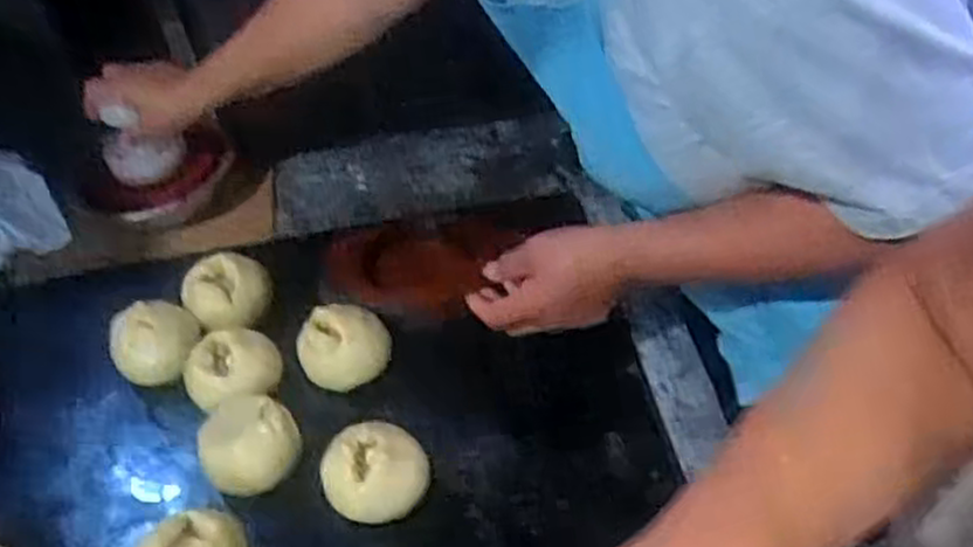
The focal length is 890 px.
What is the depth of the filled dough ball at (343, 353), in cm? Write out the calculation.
Edge pixels: (295, 346), (392, 346)
Physical size ~ 8.3 cm
Size in pixels = 392 - 295 = 97 px
Depth = focal length * physical size / size in pixels = 890 * 8.3 / 97 = 76.2 cm
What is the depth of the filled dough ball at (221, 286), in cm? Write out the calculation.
Edge pixels: (180, 291), (272, 291)
Physical size ~ 8.7 cm
Size in pixels = 272 - 180 = 92 px
Depth = focal length * physical size / size in pixels = 890 * 8.7 / 92 = 84.2 cm
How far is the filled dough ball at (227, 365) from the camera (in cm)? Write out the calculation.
Edge pixels: (183, 381), (279, 351)
Physical size ~ 8.7 cm
Size in pixels = sqrt((279 - 183)**2 + (381 - 351)**2) = 101 px
Depth = focal length * physical size / size in pixels = 890 * 8.7 / 101 = 76.7 cm
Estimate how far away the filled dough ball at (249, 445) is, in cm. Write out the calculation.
Edge pixels: (197, 445), (302, 445)
Physical size ~ 8.4 cm
Size in pixels = 302 - 197 = 105 px
Depth = focal length * physical size / size in pixels = 890 * 8.4 / 105 = 71.2 cm
